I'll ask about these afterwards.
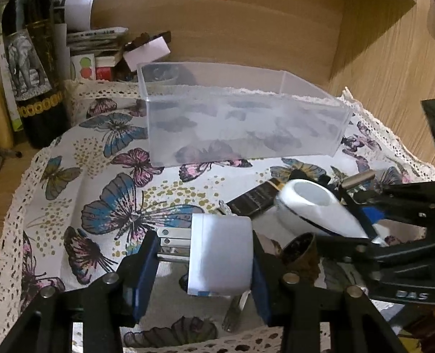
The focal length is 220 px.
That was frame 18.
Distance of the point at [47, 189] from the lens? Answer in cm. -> 16.1 centimeters
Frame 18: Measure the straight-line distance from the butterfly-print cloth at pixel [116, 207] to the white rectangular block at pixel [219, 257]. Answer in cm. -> 11.0 centimeters
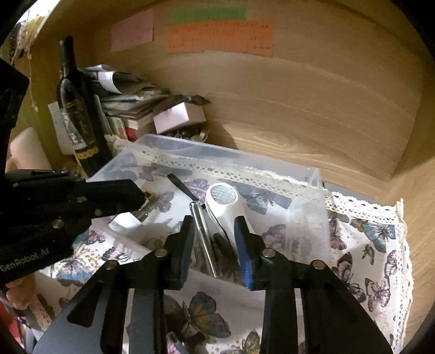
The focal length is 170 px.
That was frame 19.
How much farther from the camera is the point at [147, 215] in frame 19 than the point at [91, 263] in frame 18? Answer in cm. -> 9.7 centimeters
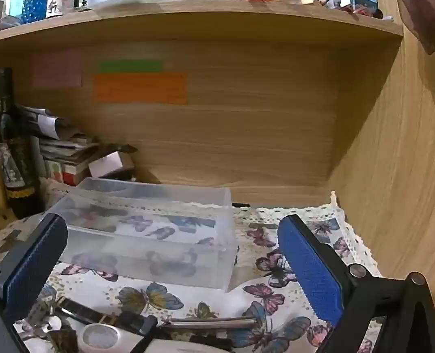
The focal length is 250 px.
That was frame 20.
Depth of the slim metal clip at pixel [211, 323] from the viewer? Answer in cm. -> 24.4 centimeters
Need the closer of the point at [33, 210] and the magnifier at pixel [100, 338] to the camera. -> the magnifier at pixel [100, 338]
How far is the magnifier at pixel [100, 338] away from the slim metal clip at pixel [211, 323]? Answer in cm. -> 11.8 centimeters
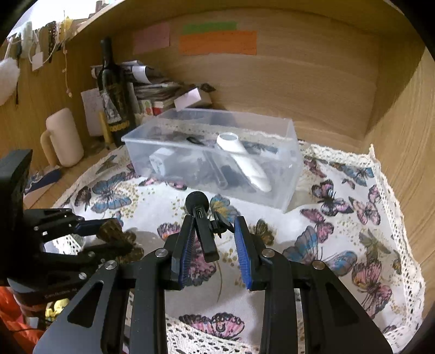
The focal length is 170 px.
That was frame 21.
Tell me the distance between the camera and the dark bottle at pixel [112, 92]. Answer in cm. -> 29.1 centimeters
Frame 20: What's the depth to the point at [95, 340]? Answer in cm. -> 18.0 centimeters
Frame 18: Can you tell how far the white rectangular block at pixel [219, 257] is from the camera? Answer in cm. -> 9.2 centimeters
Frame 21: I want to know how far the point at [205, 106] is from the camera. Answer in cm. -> 40.2 centimeters
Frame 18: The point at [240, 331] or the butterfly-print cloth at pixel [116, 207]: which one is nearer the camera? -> the point at [240, 331]
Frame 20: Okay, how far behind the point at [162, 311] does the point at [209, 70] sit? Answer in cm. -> 19.4 centimeters
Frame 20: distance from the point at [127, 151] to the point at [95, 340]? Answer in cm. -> 39.3 centimeters
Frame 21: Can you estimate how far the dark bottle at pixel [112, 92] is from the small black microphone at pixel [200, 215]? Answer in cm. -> 35.0 centimeters
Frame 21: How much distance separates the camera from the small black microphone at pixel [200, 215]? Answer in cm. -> 13.5 centimeters
